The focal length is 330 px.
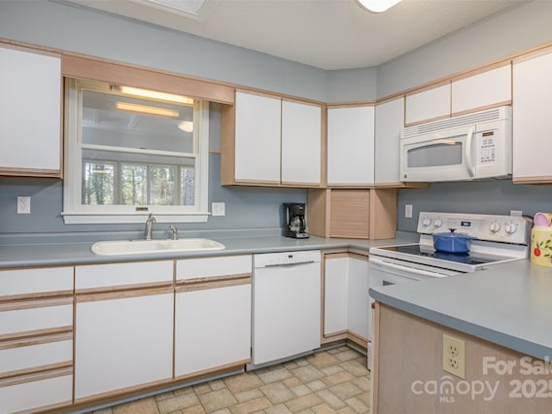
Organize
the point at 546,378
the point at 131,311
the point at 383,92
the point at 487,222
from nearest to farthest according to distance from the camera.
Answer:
the point at 546,378, the point at 131,311, the point at 487,222, the point at 383,92

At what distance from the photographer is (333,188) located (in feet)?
10.2

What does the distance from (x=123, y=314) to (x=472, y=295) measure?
1807mm

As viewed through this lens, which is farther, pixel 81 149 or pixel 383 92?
pixel 383 92

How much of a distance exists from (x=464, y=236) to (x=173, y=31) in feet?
8.19

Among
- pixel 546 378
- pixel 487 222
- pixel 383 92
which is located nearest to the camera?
pixel 546 378

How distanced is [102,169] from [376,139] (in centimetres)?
228

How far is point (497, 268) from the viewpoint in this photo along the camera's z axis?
167 cm

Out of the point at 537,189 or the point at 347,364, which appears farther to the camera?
the point at 347,364

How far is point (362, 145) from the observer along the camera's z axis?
3.00m

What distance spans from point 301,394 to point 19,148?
2.31 m

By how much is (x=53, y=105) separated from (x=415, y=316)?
2.27 meters

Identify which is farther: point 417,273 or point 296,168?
point 296,168

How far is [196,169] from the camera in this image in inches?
113

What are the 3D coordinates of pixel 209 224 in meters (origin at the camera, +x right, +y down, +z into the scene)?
(-0.58, 0.16, 2.88)

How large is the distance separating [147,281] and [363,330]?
1.69 m

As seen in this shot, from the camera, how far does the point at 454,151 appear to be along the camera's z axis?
7.66ft

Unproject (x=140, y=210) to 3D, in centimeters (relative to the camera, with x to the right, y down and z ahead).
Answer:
(-108, 3, 263)

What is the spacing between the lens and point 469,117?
2252mm

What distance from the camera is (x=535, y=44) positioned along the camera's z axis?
198 centimetres

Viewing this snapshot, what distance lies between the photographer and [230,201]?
2.98 metres

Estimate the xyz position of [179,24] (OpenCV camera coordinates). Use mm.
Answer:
(-686, -1291, 2355)

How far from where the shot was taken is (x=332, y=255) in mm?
2748
